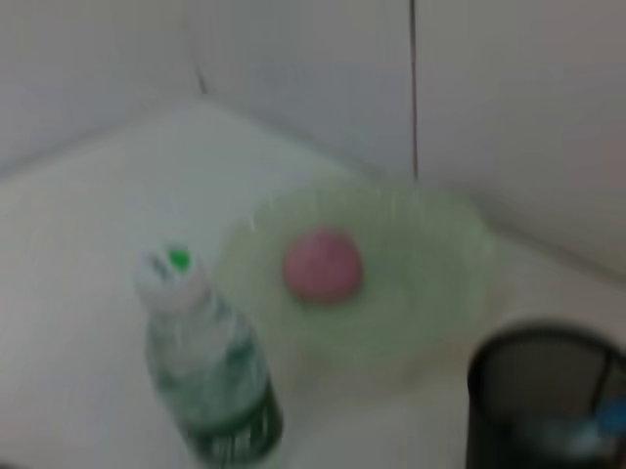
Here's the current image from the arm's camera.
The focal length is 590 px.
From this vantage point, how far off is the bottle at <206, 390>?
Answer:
around 29.8 centimeters
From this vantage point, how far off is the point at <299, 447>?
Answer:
around 39.0 centimeters
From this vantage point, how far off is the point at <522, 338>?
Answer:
around 31.5 centimeters
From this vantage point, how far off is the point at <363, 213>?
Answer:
around 53.4 centimeters
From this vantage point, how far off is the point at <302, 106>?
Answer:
around 65.6 centimeters
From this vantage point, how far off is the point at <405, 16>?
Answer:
around 47.4 centimeters
